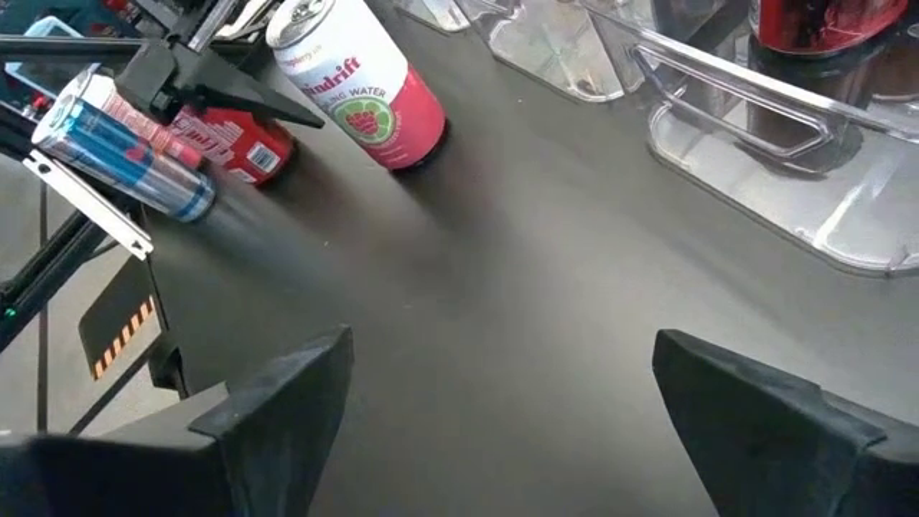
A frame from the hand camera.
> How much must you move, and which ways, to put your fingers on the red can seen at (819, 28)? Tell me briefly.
Head 16 cm right, 8 cm up and 15 cm forward.
